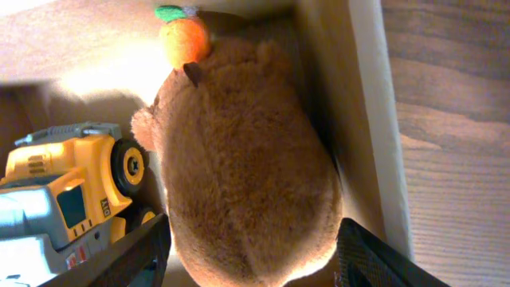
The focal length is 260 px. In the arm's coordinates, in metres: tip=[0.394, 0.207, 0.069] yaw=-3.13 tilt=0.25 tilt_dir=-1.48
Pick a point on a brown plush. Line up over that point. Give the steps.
Brown plush: pixel (248, 175)
Spot straight below the gripper: (252, 237)
Gap right in the image ≈ -0.002 m
Gap up in the image ≈ 0.021 m
Image right, in the arm's axes = (cos(yaw), sin(yaw)) = (cos(-3.13), sin(-3.13)) = (-1.000, -0.012)
Image up, in the arm's axes = (-sin(yaw), cos(yaw)) = (0.012, -1.000)
Move = gap right * image right + gap up * image up = -0.002 * (-1.000, -0.012) + 0.021 * (0.012, -1.000) = (0.002, -0.021) m
Goal = tip + move = (0.394, 0.207) + (0.002, -0.021) = (0.396, 0.186) m
Length of the move = sqrt(0.002^2 + (-0.021)^2) = 0.021 m
Already lined up (within 0.02 m)? 0.021 >= 0.02, so no
